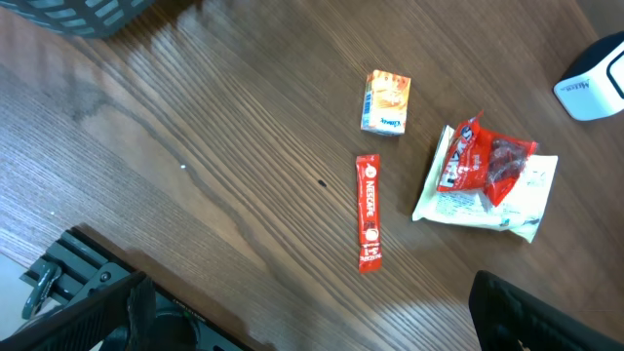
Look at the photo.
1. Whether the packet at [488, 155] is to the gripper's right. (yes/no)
yes
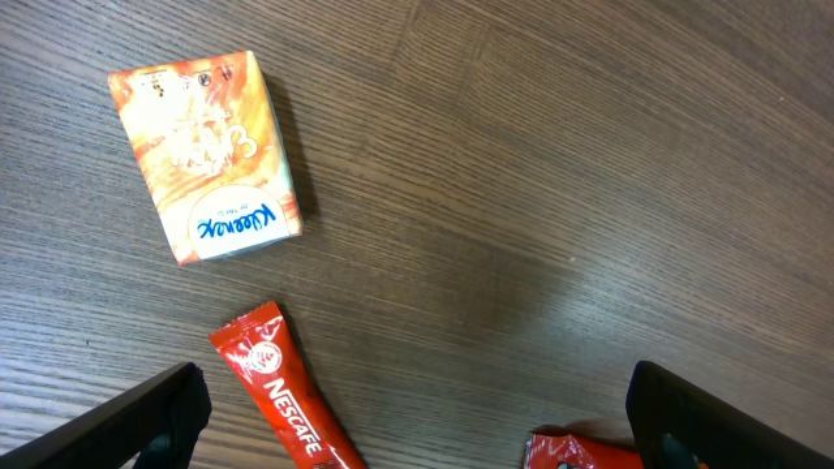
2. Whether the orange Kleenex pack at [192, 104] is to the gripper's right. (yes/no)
no
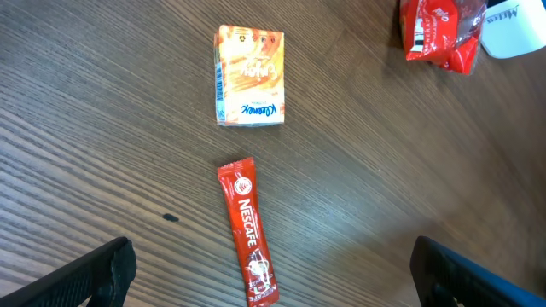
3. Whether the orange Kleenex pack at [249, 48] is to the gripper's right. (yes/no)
no
